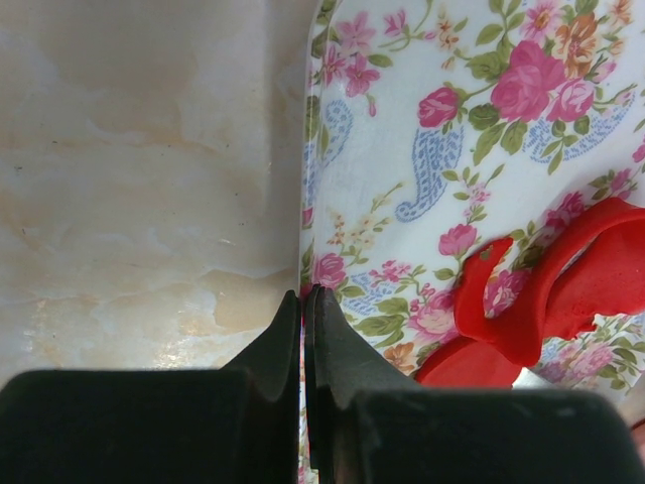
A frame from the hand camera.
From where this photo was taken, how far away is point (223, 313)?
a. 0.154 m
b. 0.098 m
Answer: a
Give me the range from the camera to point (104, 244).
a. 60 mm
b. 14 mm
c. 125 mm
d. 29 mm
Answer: c
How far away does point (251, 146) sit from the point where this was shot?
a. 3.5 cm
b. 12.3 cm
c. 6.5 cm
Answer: b
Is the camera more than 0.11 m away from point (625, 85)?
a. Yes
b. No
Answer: a
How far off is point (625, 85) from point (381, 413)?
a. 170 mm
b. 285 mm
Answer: a
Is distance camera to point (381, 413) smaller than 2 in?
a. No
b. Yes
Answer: b
